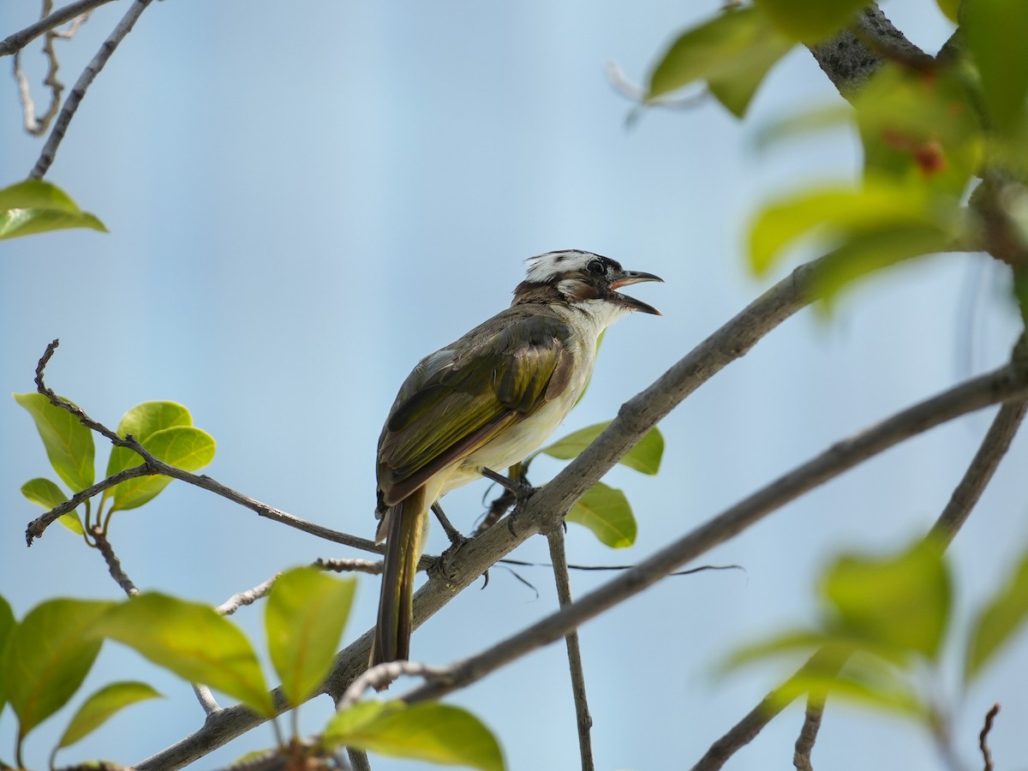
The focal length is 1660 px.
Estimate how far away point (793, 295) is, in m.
0.423
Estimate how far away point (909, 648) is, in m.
0.296
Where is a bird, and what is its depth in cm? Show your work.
Position in the image: (487, 409)
Opposite edges: (370, 662), (598, 255)
Size in pixels = sqrt((598 - 370)^2 + (662 - 255)^2) = 467 px
True size ≈ 18.0 cm
Depth = focal length * true size / size in pixels = 1660 * 18.0 / 467 = 64.0 cm
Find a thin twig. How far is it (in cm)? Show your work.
Position in the image: (173, 473)
Opposite edges: (37, 390), (428, 565)
Size in pixels = sqrt((428 - 37)^2 + (565 - 390)^2) = 428 px
True size ≈ 13.0 cm
Depth = focal length * true size / size in pixels = 1660 * 13.0 / 428 = 50.4 cm
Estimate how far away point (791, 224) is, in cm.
29.3
